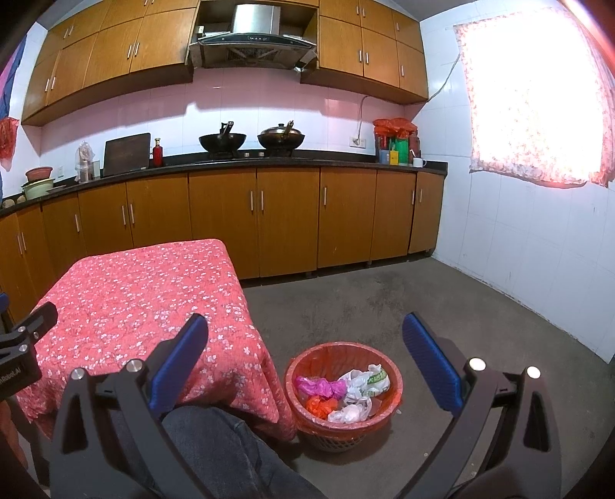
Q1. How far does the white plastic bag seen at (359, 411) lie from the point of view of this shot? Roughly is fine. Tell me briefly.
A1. 17 inches.

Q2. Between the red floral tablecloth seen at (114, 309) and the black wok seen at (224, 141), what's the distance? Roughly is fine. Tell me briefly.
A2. ~49 inches

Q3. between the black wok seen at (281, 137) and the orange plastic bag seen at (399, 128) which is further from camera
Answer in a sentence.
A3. The orange plastic bag, it's more distant.

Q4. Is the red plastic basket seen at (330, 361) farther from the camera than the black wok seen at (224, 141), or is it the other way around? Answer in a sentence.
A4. The black wok is farther.

